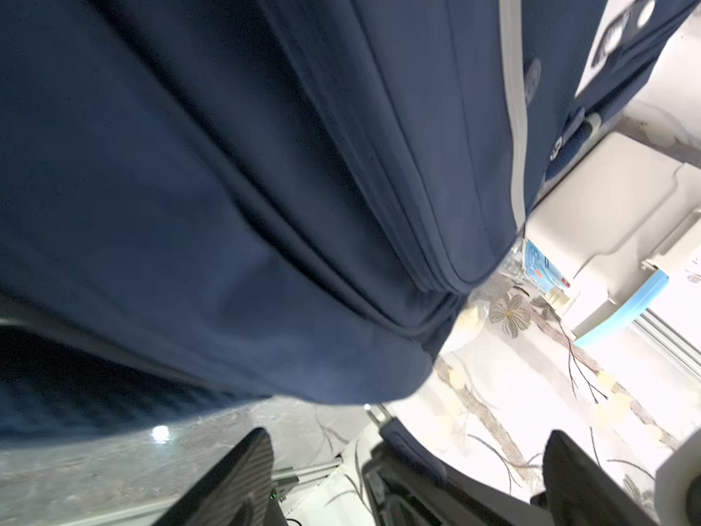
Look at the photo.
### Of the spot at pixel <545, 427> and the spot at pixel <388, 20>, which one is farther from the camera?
I'd go with the spot at pixel <545, 427>.

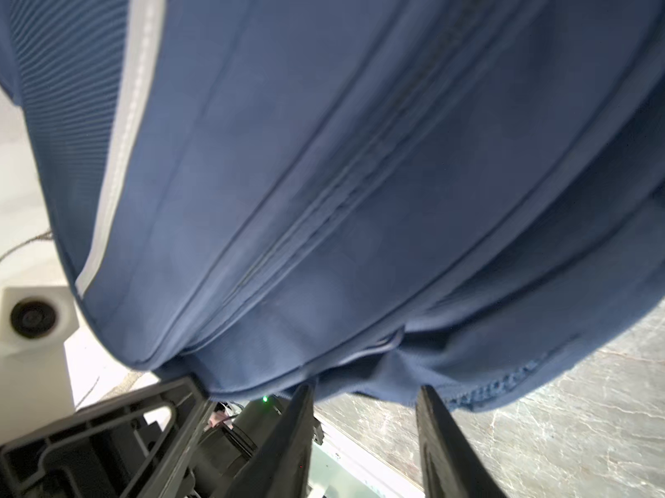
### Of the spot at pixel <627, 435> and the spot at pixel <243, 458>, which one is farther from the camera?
I'd go with the spot at pixel <243, 458>.

